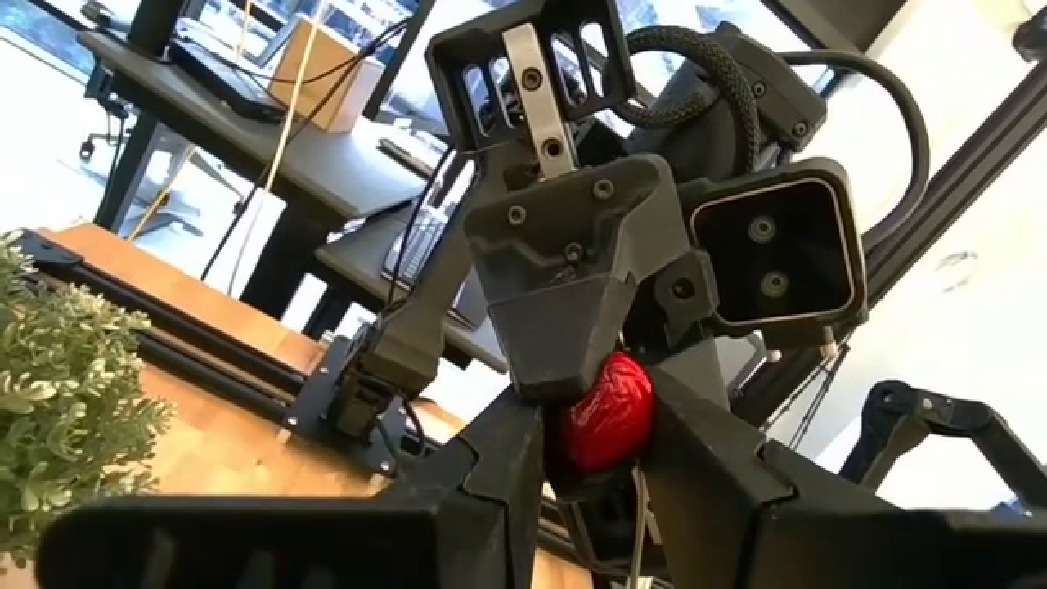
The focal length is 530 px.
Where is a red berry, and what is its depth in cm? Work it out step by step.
Location: (606, 426)
Edges: (575, 465), (645, 376)
Size in the image = √((645 - 575)² + (465 - 376)²) = 113 px
True size ≈ 2.1 cm
Depth = focal length · true size / size in the image = 530 · 2.1 / 113 = 9.8 cm
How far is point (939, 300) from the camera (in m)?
2.884
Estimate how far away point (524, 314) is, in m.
0.123
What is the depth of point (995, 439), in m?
0.598
